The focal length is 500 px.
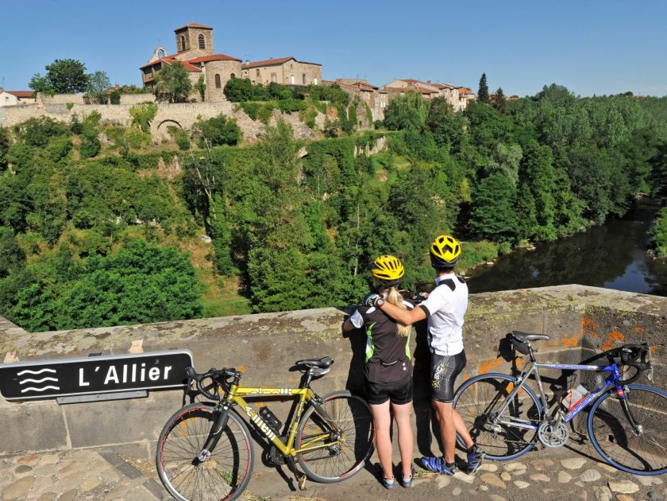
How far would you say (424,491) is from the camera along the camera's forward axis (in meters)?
3.42

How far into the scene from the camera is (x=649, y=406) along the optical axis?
352cm

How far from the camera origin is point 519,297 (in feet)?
12.9

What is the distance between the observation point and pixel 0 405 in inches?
134

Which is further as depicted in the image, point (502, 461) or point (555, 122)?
point (555, 122)

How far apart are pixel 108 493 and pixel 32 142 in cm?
4252

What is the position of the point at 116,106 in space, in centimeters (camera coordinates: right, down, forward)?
(-1845, -1217, 4231)

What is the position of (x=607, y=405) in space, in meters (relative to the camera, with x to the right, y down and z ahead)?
(2.03, 1.15, 3.70)

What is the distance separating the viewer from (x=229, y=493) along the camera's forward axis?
11.0 feet

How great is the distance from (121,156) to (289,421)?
4010 centimetres

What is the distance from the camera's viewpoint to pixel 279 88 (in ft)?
163

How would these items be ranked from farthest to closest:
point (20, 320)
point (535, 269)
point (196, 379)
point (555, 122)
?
point (555, 122), point (535, 269), point (20, 320), point (196, 379)

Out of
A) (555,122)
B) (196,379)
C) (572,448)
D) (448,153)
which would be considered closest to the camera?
(196,379)

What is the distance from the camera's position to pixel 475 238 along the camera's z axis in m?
41.6

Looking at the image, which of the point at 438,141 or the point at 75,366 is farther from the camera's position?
the point at 438,141

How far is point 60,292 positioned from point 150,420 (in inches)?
983

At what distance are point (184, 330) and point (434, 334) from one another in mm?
1756

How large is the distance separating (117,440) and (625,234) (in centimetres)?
4709

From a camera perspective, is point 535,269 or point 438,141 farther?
point 438,141

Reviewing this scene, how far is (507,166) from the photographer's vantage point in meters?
47.1

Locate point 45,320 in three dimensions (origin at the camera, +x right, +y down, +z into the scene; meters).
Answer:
(-13.34, 3.22, 23.09)

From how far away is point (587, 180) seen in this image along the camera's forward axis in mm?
46500

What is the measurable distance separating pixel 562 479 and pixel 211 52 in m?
62.4
